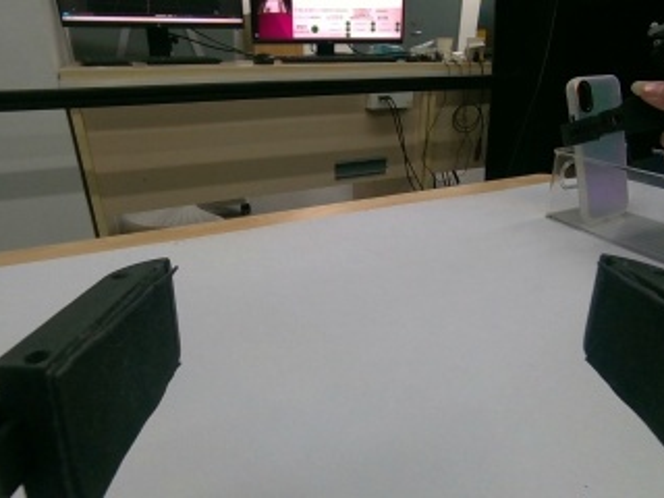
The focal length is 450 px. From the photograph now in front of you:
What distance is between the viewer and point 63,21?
1.491 meters

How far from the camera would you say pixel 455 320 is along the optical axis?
0.305 m

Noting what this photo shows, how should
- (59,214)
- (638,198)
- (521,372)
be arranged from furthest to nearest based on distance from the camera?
(59,214) → (638,198) → (521,372)

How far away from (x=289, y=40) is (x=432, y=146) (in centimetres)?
70.3

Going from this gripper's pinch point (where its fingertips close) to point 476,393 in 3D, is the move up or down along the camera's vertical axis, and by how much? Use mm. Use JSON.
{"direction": "down", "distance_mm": 70}

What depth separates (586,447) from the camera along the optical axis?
205 millimetres

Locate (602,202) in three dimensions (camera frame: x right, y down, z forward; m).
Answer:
(0.258, -0.044, 0.425)

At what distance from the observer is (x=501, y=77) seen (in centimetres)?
138.9

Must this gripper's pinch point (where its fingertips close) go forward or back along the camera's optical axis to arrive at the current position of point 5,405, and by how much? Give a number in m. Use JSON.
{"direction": "back", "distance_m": 0.056}

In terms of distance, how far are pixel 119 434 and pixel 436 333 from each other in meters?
0.243

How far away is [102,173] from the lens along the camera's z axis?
135.3 cm

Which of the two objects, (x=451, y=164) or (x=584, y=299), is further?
(x=451, y=164)

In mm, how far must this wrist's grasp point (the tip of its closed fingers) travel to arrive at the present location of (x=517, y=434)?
150

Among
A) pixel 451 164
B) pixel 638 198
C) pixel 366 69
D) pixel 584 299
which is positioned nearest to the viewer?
pixel 584 299

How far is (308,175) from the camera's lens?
160.9 cm

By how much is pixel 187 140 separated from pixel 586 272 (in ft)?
4.206

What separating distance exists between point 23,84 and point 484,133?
1.551 meters

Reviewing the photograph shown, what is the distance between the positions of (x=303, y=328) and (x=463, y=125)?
1.659m

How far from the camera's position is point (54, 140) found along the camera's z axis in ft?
4.086

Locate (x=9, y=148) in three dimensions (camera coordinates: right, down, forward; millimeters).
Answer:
(-867, -271, 1206)

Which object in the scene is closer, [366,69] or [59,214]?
[59,214]

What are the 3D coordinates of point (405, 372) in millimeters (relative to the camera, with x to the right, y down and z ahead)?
(42, 70, 256)

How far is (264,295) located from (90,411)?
0.909 ft

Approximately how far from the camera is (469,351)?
0.272 metres

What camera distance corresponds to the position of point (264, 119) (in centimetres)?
147.0

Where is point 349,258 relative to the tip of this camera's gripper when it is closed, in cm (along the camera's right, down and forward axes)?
(0.5, 0.1, 28.7)

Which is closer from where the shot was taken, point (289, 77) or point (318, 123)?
point (289, 77)
